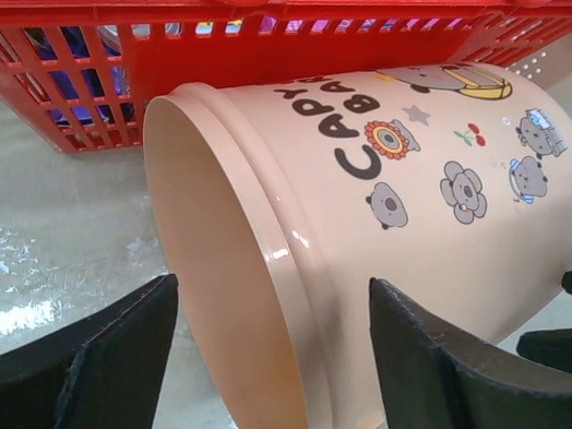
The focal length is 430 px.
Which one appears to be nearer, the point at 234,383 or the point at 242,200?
the point at 242,200

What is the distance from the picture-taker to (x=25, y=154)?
357 mm

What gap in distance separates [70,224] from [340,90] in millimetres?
256

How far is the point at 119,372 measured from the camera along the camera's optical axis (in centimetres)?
9.9

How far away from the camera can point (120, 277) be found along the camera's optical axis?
14.01 inches

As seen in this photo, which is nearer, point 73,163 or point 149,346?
point 149,346

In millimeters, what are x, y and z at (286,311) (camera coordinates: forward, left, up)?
(153, 0, -35)

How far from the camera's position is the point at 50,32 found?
19.0 cm

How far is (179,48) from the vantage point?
226 millimetres

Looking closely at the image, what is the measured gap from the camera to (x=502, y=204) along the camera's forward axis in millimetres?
213

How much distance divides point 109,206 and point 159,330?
266mm

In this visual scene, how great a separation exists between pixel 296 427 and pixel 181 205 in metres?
0.177

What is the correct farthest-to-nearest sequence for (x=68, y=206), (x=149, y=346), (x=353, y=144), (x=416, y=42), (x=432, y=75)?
1. (x=68, y=206)
2. (x=416, y=42)
3. (x=432, y=75)
4. (x=353, y=144)
5. (x=149, y=346)

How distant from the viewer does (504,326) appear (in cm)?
23.5

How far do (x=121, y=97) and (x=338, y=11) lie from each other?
5.89 inches

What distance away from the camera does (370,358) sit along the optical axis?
6.81 inches

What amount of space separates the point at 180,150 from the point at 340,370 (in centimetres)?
18.5

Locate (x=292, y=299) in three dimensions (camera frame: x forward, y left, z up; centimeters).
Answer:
(15.4, -0.2, -3.1)

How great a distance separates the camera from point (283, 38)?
0.239 metres

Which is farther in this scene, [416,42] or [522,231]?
[416,42]

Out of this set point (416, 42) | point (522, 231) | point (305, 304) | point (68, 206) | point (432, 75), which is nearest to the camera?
point (305, 304)

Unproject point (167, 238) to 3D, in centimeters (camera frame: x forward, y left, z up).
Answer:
(35.3, 9.8, -2.0)

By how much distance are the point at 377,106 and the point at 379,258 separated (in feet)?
0.272
